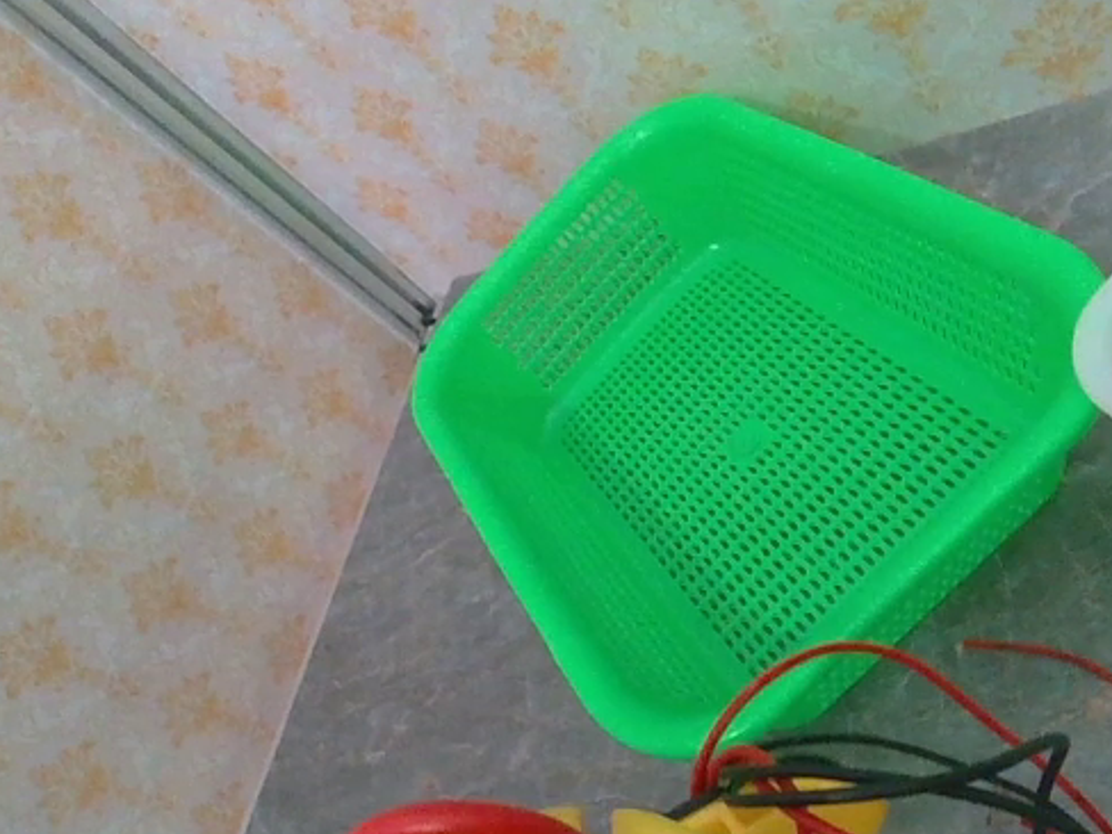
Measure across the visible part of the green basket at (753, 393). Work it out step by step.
True size ≈ 26.4 cm
Edges: (526, 606), (958, 197)
Apparent size = √((958 − 526)² + (606 − 197)²) = 595 px
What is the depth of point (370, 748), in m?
0.594
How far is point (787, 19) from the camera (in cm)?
49.8
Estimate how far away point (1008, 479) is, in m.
0.314
